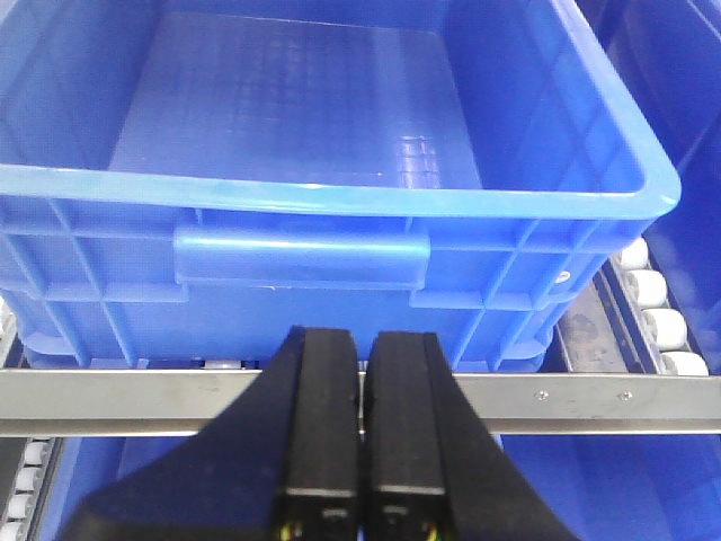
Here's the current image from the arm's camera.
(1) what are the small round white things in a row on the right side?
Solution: they look like little white rollers set along a metal track.
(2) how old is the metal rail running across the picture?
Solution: can't tell from a photo
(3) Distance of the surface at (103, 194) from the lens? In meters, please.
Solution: 0.209
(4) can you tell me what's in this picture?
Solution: a dark two-fingered gripper is pointing at an empty blue plastic bin that sits behind a metal rail, with white rollers and more blue bins around it.
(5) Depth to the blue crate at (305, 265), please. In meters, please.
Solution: 0.234
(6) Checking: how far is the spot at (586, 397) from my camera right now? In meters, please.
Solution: 0.357
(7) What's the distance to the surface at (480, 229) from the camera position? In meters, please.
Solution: 0.240
